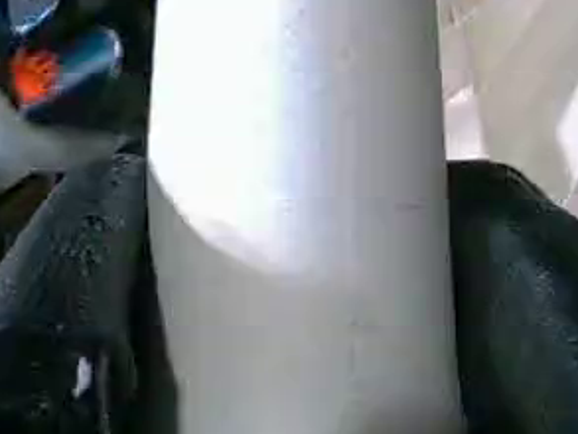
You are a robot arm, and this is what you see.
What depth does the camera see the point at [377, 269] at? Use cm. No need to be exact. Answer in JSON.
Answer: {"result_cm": 8}
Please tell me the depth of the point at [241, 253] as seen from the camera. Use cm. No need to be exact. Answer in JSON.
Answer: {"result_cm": 8}
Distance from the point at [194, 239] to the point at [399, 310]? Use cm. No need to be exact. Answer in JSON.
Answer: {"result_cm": 2}
